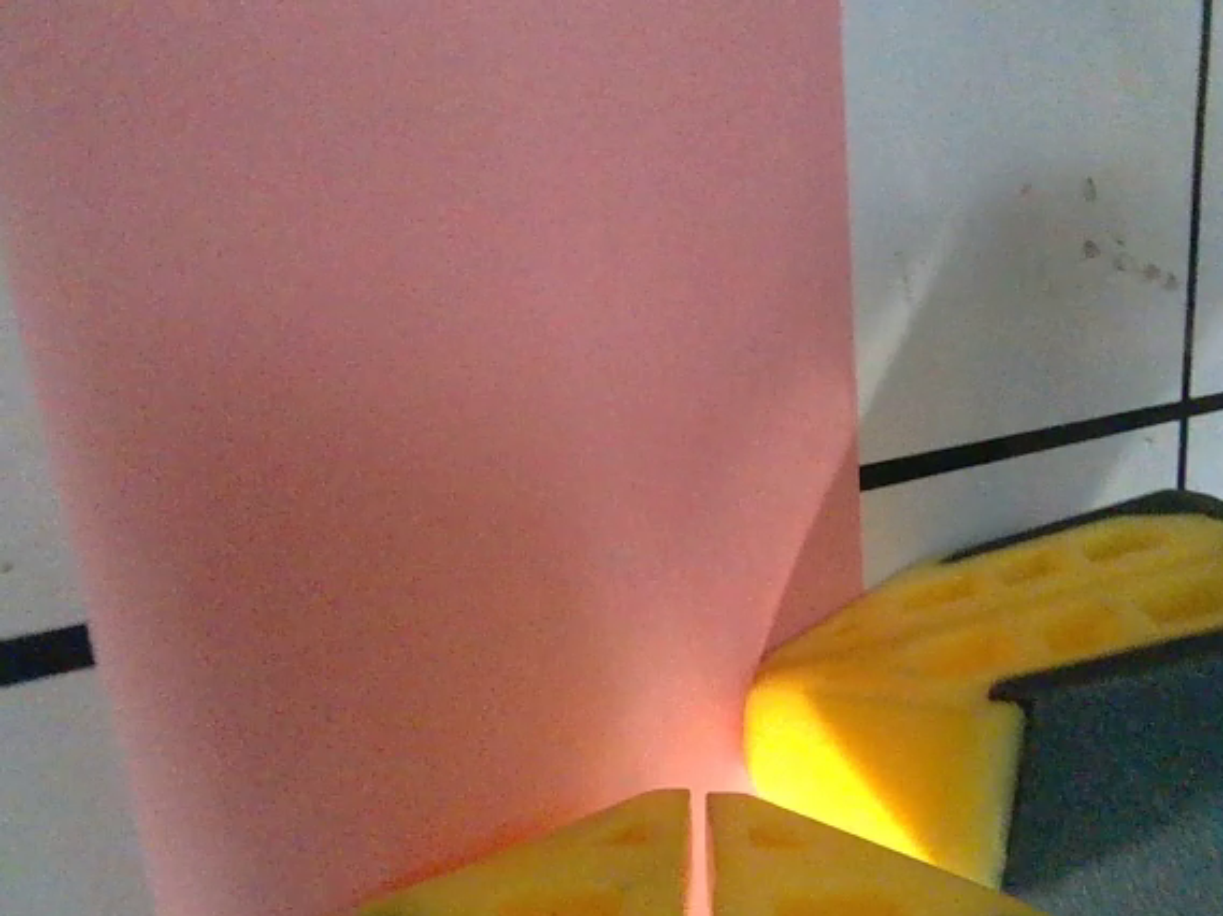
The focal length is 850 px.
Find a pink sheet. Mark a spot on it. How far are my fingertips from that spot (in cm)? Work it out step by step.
Where the fingertips would meet: pixel (696, 830), depth ~ 9.4 cm
Pink sheet: pixel (437, 312), depth ~ 8.5 cm
Forward = object depth - fingertip depth = 8.5 - 9.4 = -0.9 cm
Right of the fingertips ~ -2.6 cm
Down from the fingertips ~ -5.5 cm
Distance = sqrt(forward**2 + right**2 + down**2) = sqrt((-0.9)**2 + (-2.6)**2 + (-5.5)**2) = 6.1 cm
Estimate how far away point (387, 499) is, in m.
0.09
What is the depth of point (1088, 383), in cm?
15.3
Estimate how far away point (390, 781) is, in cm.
9.0
